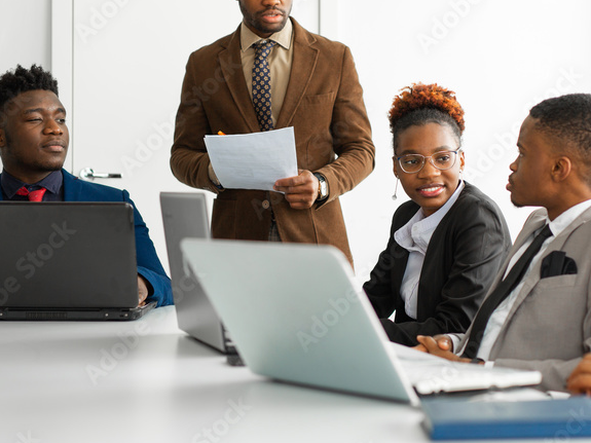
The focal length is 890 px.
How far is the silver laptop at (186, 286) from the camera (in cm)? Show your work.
Endpoints: (179, 192), (210, 347)
Real size ≈ 26.7 cm
Size in the image = √((210 − 179)² + (347 − 192)²) = 158 px
Depth = focal length × real size ÷ size in the image = 890 × 26.7 ÷ 158 = 150.4 cm
